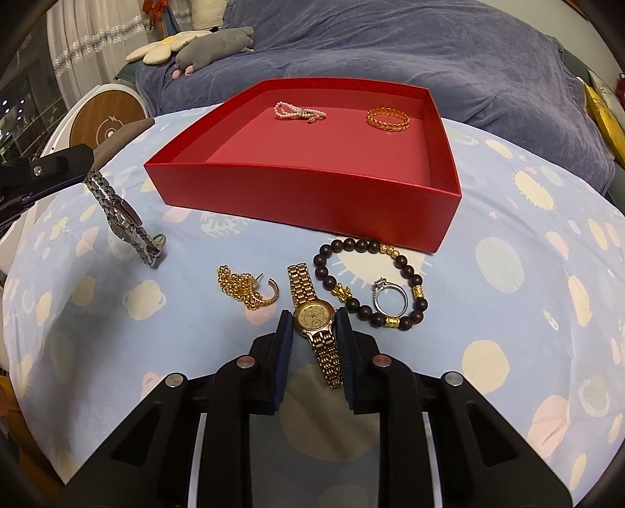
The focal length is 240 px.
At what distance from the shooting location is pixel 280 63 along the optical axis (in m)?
0.67

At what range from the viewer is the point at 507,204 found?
172mm

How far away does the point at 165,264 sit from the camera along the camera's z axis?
0.516 feet

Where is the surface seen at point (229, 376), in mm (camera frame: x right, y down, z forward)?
(-27, 39, 66)

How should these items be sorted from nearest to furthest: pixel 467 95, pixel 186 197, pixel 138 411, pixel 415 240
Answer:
1. pixel 138 411
2. pixel 415 240
3. pixel 186 197
4. pixel 467 95

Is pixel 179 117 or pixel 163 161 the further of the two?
pixel 179 117

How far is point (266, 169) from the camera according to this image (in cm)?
13.2

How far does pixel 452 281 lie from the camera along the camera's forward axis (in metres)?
0.13

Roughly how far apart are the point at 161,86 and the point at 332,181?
4.215ft

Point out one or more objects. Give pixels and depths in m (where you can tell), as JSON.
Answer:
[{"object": "pink bead bracelet", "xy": [299, 110]}, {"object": "dark bead bracelet", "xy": [363, 281]}, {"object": "silver ring", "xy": [391, 299]}, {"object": "silver watch", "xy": [121, 219]}, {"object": "gold bangle", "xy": [388, 118]}, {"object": "red box", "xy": [313, 203], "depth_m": 0.144}]

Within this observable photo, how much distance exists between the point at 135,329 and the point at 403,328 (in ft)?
0.56

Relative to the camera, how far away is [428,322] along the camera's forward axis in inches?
4.73

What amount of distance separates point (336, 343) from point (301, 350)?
19 millimetres

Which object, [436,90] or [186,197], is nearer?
[186,197]

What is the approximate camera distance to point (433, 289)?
0.13m

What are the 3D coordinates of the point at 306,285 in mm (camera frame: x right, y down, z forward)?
(-4, 18, 136)

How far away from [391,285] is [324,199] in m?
0.06

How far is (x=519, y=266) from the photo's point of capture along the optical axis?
0.13m
